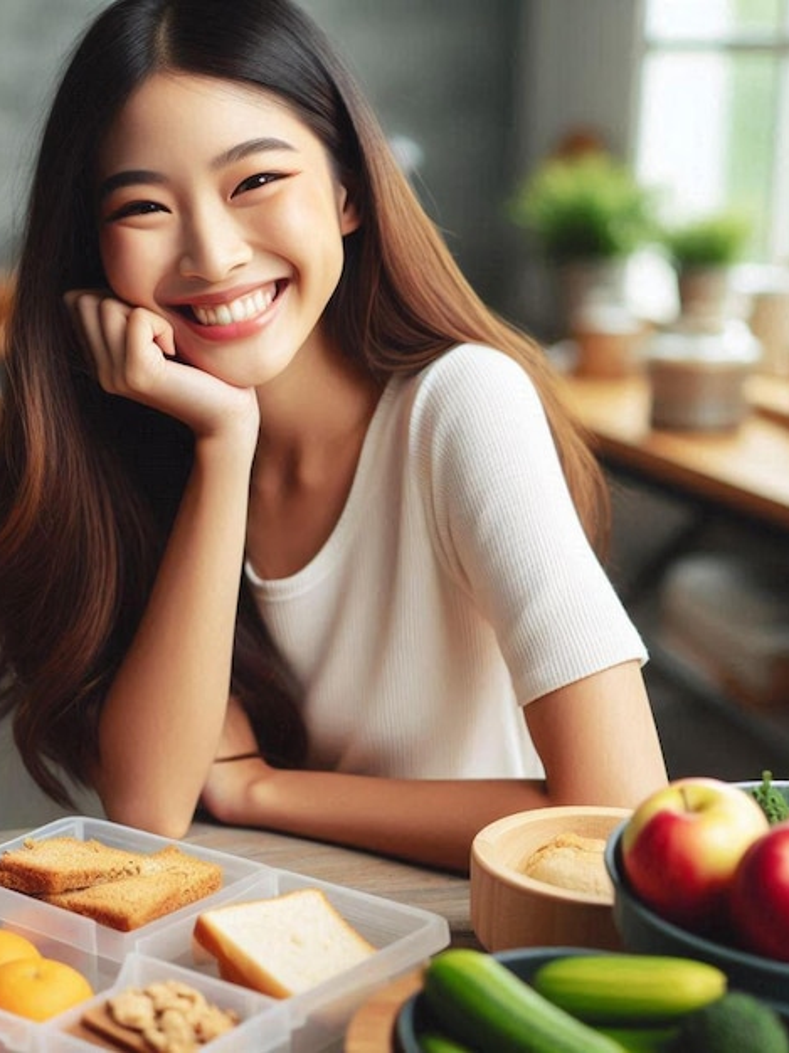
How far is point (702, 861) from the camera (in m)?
0.72
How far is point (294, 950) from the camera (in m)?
0.85
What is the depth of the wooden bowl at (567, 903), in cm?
86.3
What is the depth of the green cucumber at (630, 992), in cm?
67.6
